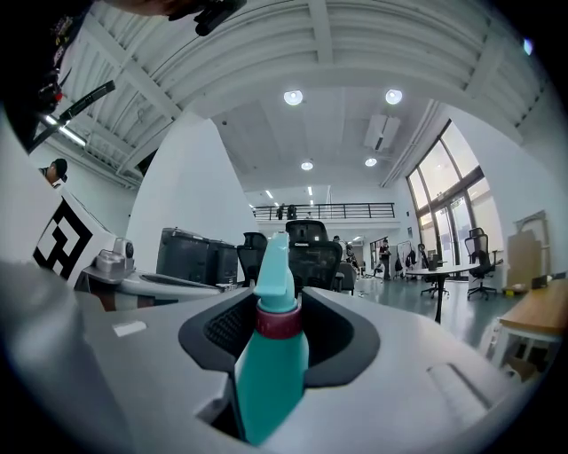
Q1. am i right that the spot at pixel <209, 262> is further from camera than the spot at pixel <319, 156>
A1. No

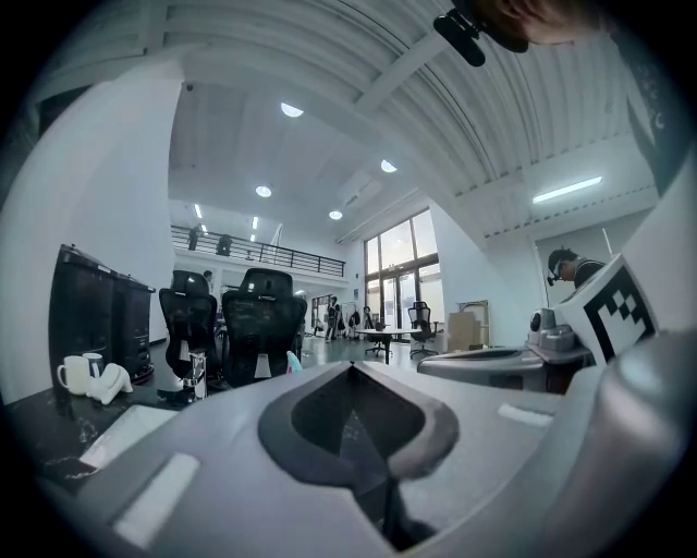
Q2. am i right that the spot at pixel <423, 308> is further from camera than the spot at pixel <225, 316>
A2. Yes

